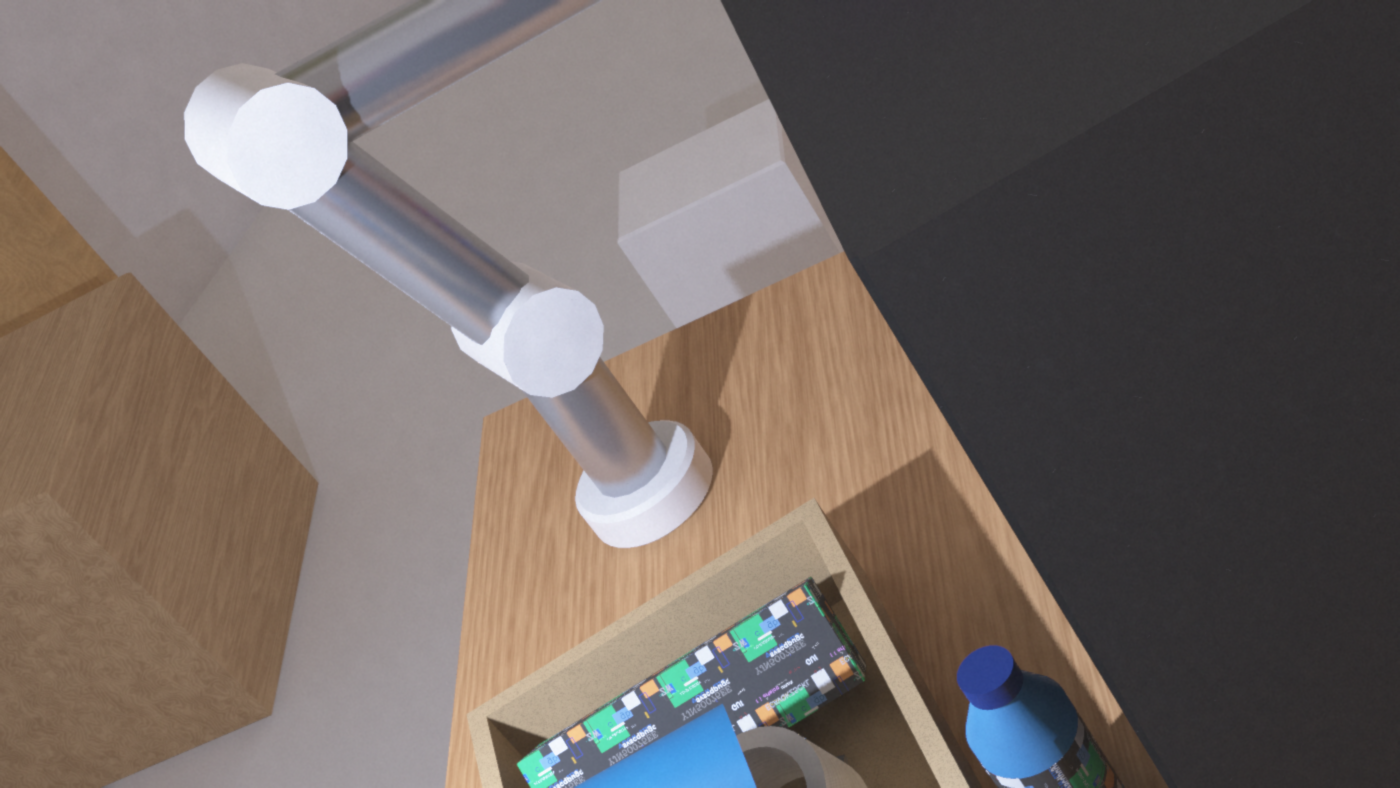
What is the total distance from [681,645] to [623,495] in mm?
184

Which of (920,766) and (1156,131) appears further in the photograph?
(920,766)

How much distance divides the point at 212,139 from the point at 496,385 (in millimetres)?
1844

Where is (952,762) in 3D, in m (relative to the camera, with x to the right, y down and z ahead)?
(0.130, 0.190, 0.999)

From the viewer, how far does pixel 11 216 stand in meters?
3.051

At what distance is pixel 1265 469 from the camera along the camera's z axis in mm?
736

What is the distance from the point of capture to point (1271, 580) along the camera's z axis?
0.768 meters

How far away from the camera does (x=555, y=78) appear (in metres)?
3.703

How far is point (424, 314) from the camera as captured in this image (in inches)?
129.26

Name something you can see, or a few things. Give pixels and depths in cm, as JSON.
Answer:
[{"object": "box", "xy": [728, 669], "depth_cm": 112.2}]

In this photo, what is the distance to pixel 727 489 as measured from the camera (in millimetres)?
1385

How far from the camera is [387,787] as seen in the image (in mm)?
2429

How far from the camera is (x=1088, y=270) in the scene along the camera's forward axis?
67.3cm

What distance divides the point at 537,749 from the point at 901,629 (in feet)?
0.771

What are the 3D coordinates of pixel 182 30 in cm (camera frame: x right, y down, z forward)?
(-102.7, -72.1, 384.2)

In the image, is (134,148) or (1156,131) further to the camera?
(134,148)

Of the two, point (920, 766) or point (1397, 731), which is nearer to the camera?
point (1397, 731)

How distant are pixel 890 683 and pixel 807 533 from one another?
0.165 metres
